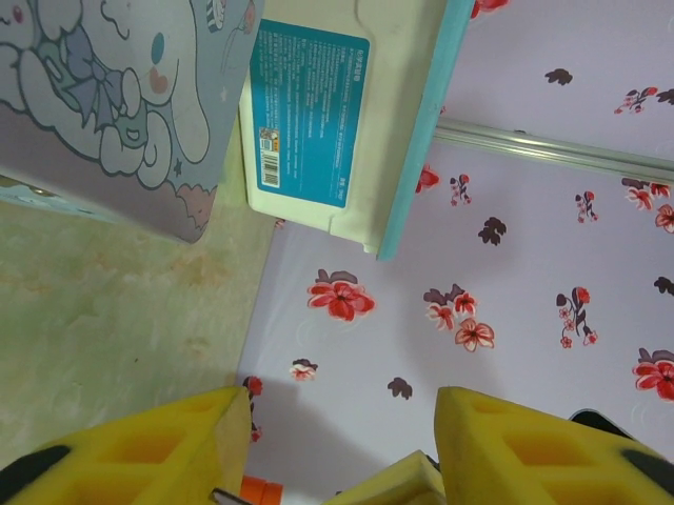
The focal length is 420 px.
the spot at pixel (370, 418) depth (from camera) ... 0.68 metres
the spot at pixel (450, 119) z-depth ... 0.80 metres
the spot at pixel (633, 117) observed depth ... 0.70 metres
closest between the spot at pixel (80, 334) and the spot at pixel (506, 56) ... the spot at pixel (80, 334)
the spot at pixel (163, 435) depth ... 0.07 metres
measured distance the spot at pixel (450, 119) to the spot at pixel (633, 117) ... 0.31 metres
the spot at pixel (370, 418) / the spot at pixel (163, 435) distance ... 0.66 metres
